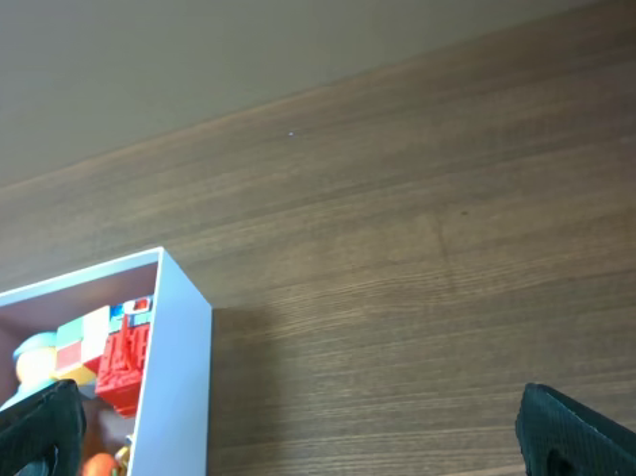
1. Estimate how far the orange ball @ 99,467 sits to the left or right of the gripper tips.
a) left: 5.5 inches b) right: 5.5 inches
a
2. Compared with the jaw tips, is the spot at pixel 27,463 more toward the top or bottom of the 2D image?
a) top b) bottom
b
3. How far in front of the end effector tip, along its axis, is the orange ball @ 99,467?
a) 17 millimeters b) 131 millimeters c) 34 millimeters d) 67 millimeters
b
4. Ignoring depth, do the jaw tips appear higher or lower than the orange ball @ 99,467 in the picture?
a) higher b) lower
a
